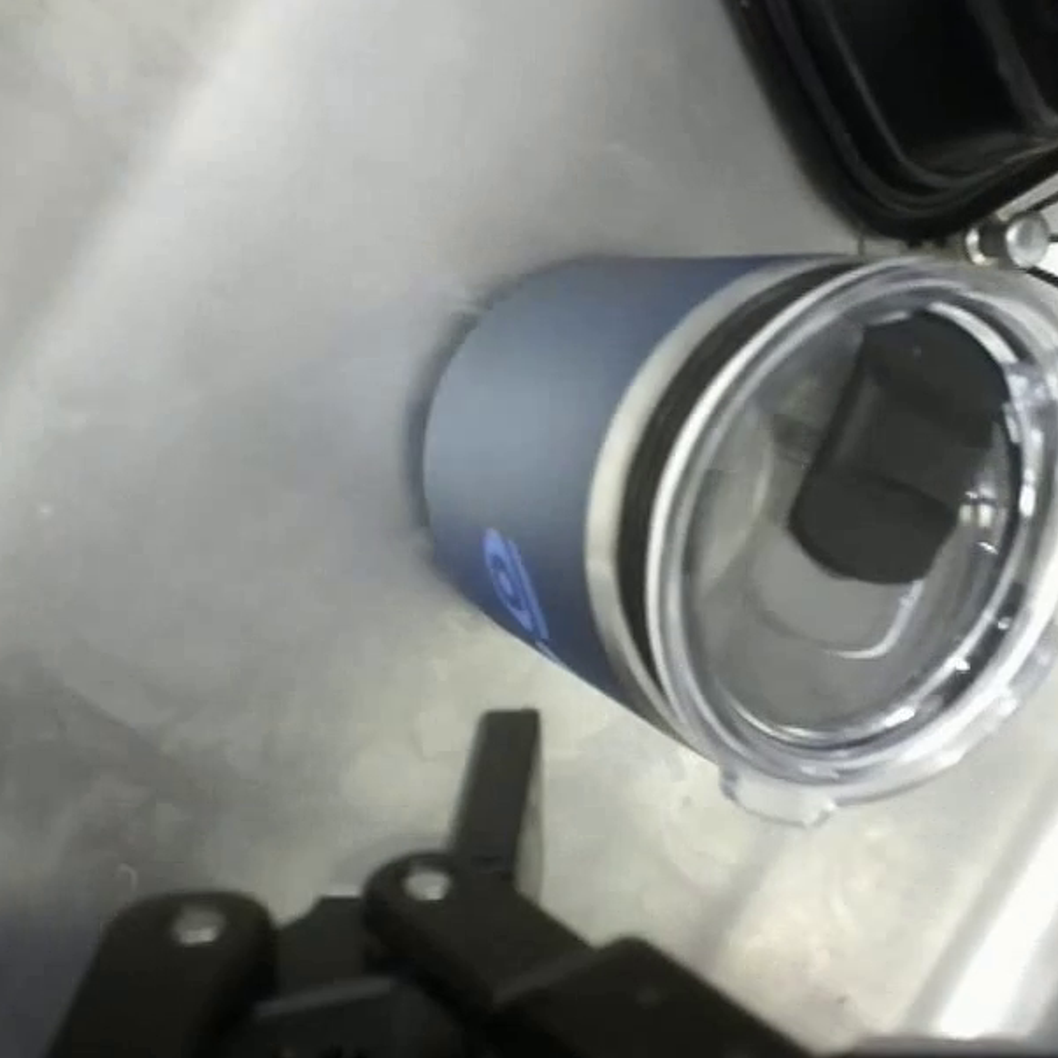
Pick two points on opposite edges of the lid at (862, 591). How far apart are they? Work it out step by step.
Real span ≈ 9.0 cm
Edge pixels: (827, 803), (918, 260)
Span in pixels = √((918 - 827)² + (803 - 260)²) = 551 px
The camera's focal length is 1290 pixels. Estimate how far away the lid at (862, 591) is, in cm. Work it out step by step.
Distance = focal length × real span / span in pixels = 1290 × 9.0 / 551 = 21.1 cm
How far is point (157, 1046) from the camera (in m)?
0.09
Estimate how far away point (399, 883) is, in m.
0.11
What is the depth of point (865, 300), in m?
0.20
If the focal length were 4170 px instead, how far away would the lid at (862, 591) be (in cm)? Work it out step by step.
Distance = focal length × real span / span in pixels = 4170 × 9.0 / 551 = 68.1 cm
